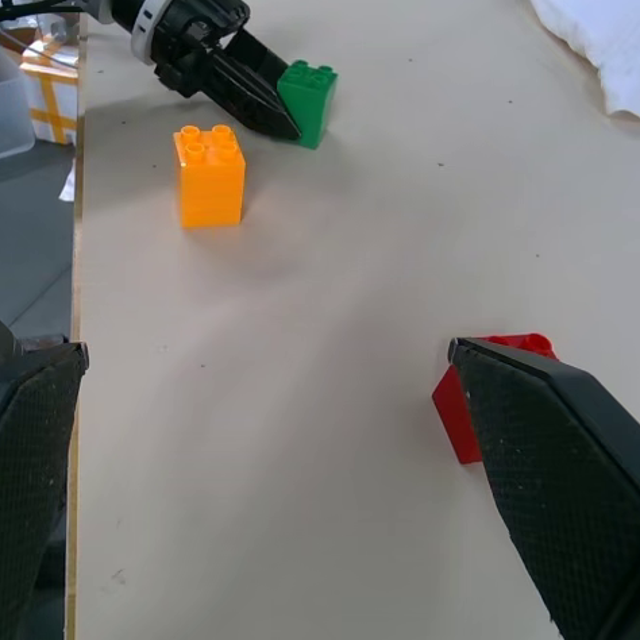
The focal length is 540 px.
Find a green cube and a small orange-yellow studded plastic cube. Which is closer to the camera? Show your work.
Green cube: pixel (307, 87), depth ≈ 31.0 cm
Small orange-yellow studded plastic cube: pixel (211, 157), depth ≈ 25.7 cm
Compare the depths: 25.7 < 31.0
Closer to the camera: small orange-yellow studded plastic cube
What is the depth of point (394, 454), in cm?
19.6
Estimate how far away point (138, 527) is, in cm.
17.2
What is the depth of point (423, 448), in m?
0.198
